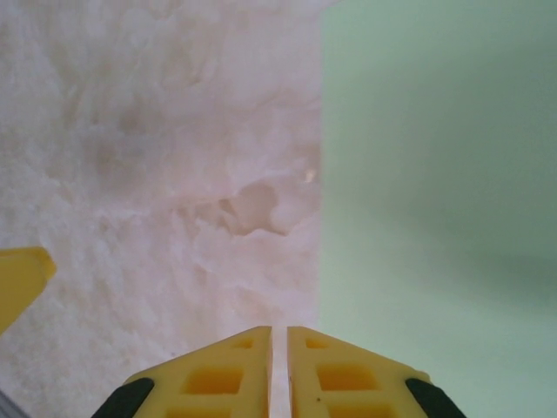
What's the depth of the surface at (220, 73) in this frame?
[a] 0.172 metres [b] 0.112 metres
=> [a]
Checking: how far is the surface at (503, 88) from my camera right now?
[a] 0.108 metres [b] 0.050 metres
=> [a]
Compute the norm of the vector from the surface at (70, 375) to the surface at (212, 313).
[a] 0.377 metres [b] 0.145 metres [c] 0.234 metres
=> [c]
Which is farther from the spot the photo was taken from, the surface at (70, 375) or the surface at (167, 285)?
[a] the surface at (167, 285) [b] the surface at (70, 375)
=> [b]
What's the distance from my viewpoint to the surface at (198, 211)?
[a] 0.394 metres [b] 0.195 metres
=> [b]
Does the surface at (212, 313) lie beyond 0.4 metres of the camera?
[a] No [b] Yes
=> [a]
What distance is there between the surface at (503, 88) and the surface at (220, 73)?
[a] 0.083 metres [b] 0.124 metres
=> [b]
